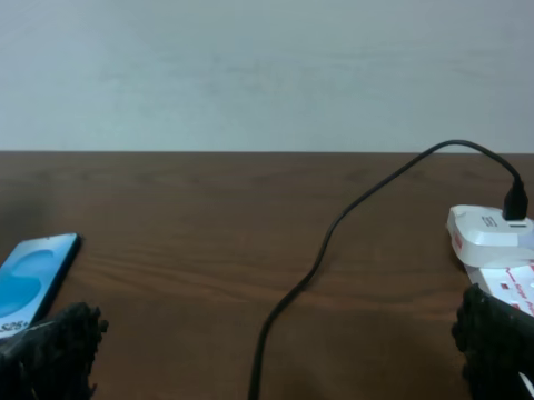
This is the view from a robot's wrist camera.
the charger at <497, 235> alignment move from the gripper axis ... 19.5 centimetres to the right and 8.4 centimetres down
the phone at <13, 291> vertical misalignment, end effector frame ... 15.8 centimetres down
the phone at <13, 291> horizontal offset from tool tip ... 25.0 centimetres to the left
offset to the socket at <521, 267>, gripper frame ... 21.6 centimetres to the right, 10.9 centimetres down and 18.3 centimetres forward
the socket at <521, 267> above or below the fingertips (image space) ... above
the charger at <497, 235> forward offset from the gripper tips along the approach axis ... 19.3 centimetres
